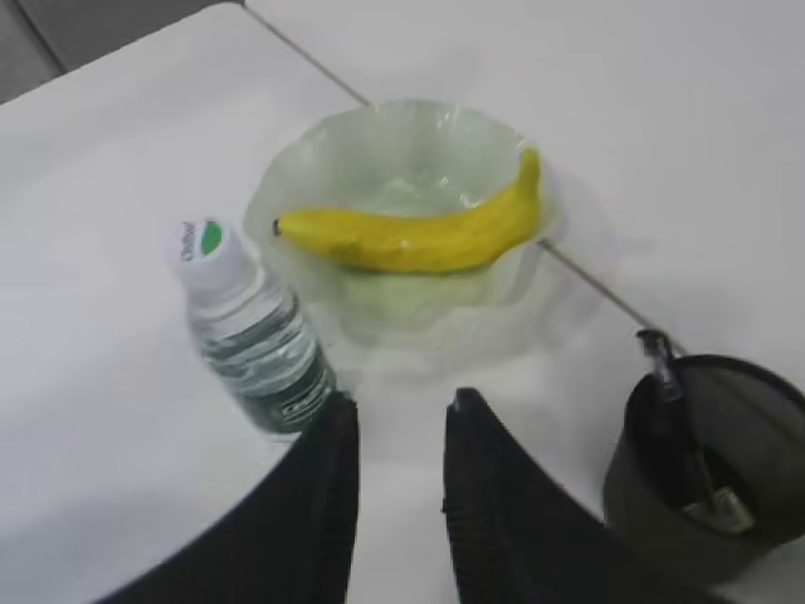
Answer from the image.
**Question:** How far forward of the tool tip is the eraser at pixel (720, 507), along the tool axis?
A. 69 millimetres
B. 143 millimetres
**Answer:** B.

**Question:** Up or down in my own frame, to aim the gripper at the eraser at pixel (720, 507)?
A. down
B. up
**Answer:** A.

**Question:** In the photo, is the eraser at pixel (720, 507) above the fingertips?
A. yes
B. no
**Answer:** B.

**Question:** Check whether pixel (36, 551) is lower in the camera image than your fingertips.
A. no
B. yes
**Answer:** B.

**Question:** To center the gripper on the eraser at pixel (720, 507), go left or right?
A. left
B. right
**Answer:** B.

